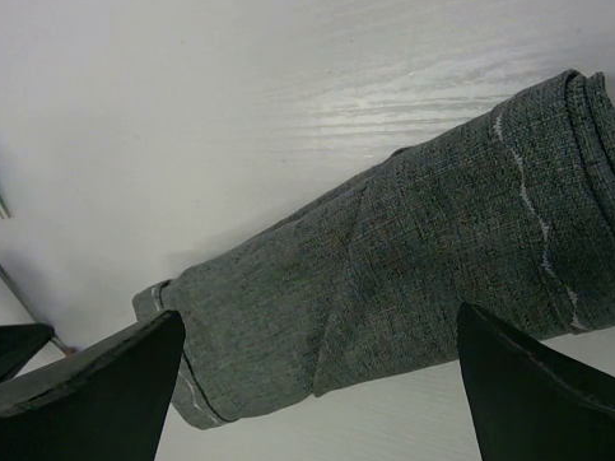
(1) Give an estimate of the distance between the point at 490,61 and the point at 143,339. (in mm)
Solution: 149mm.
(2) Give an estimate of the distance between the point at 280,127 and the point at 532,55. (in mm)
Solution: 117mm.
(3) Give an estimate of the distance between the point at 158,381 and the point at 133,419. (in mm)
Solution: 17mm.
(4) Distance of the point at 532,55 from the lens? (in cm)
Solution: 17.2cm.
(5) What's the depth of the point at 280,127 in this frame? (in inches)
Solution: 9.6in.
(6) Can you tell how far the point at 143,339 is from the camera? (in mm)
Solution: 121mm.
